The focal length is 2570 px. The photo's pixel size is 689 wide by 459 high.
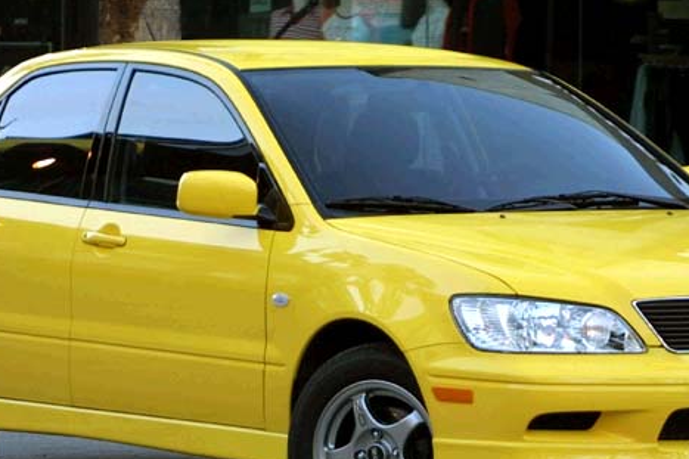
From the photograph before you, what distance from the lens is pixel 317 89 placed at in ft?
29.1

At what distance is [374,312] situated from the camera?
7.87 meters

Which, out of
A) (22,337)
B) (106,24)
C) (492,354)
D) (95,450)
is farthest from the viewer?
(106,24)

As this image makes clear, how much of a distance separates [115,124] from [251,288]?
1.13 metres

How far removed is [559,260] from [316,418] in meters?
0.93

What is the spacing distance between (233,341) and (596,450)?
56.2 inches

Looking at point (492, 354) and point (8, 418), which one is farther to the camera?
point (8, 418)

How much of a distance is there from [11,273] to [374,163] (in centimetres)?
150

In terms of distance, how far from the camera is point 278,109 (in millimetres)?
8710

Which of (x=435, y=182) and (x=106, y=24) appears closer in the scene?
(x=435, y=182)

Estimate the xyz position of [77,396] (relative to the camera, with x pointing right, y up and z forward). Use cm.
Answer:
(-93, -58, 898)

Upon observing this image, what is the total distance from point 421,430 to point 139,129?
1.84 m

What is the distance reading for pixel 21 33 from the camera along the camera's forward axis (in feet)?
84.1

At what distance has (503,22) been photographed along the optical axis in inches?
907

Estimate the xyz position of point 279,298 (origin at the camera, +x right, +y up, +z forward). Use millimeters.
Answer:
(-208, -222, 8222)

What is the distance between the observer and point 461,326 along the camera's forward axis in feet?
25.1

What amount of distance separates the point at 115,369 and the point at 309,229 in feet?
3.23

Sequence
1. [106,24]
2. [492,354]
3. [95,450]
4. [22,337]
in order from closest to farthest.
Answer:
1. [492,354]
2. [22,337]
3. [95,450]
4. [106,24]

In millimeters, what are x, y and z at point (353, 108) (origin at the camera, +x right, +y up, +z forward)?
(30, 416, 8810)

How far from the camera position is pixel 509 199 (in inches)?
336

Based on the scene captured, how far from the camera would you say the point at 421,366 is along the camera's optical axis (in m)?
7.70

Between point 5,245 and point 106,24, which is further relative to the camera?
point 106,24

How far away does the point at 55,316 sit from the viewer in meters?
9.06
